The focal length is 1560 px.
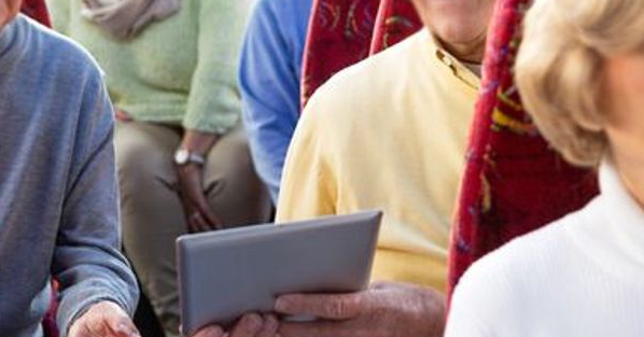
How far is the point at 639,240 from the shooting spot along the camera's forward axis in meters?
1.23

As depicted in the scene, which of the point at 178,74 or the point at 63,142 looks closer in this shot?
the point at 63,142

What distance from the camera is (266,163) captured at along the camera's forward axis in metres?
3.33

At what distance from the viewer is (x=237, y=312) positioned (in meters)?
1.61

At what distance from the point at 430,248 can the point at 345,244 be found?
0.86ft

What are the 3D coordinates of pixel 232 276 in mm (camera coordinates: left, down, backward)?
(90, 107, -1563)

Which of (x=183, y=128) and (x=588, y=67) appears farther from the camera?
(x=183, y=128)

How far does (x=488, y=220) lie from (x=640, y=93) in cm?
32

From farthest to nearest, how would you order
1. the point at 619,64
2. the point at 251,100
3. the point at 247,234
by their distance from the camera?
1. the point at 251,100
2. the point at 247,234
3. the point at 619,64

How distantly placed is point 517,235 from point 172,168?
2.47 m

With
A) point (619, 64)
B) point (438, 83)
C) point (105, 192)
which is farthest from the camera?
point (105, 192)

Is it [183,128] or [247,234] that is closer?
[247,234]

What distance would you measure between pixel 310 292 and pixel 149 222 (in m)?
2.23

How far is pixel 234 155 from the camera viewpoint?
3.88 m

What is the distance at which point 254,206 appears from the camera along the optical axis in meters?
3.88

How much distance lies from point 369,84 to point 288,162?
147 millimetres

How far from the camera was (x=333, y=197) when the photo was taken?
1.92 metres

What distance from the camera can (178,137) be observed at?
3980mm

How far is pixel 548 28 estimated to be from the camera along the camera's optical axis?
1258mm

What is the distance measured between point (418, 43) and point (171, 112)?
211 cm

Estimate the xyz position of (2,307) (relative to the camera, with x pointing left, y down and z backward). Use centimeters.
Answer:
(44, 19, -216)

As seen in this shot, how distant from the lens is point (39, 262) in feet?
7.15

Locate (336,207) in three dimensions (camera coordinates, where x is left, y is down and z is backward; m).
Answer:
(-0.02, 0.05, -1.92)
